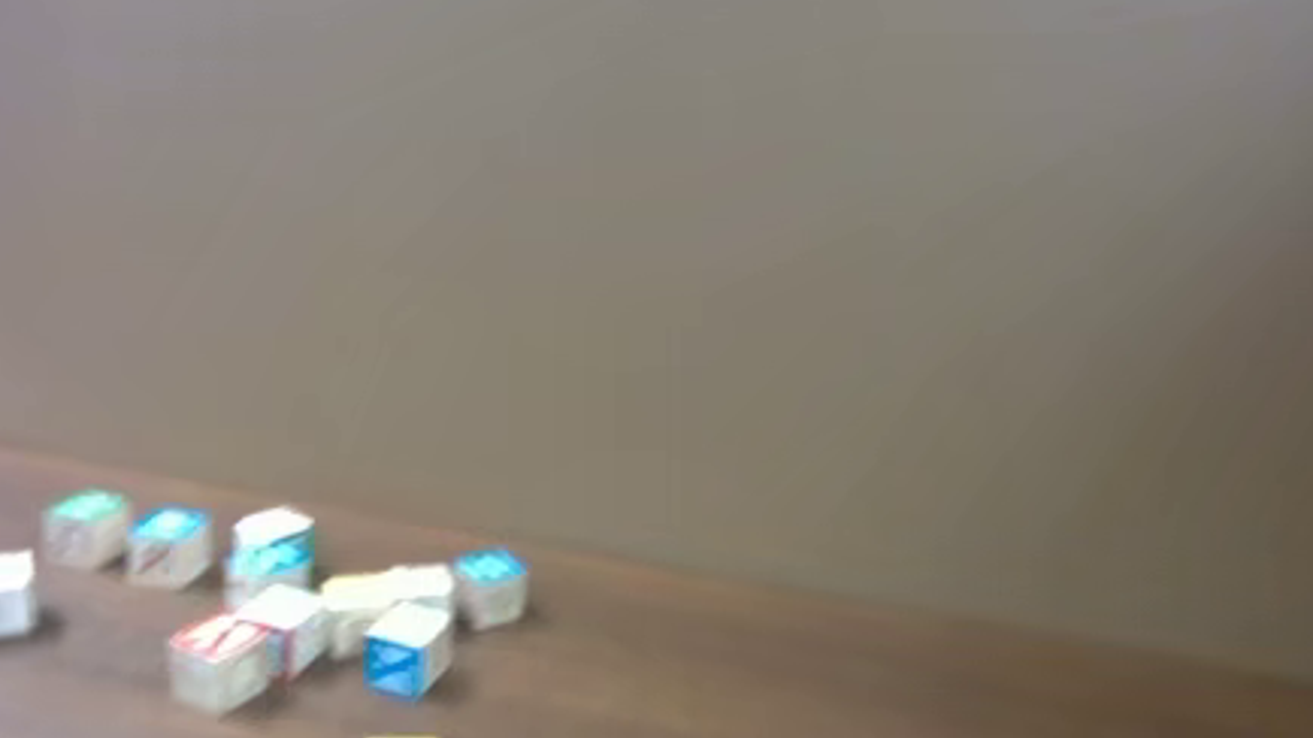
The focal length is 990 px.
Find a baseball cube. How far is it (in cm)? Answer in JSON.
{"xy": [86, 521], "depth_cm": 53.1}
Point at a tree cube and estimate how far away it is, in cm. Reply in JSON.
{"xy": [409, 639], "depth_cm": 46.5}
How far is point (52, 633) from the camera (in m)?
0.472
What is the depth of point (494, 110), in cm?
57.1
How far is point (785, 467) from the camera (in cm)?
62.7
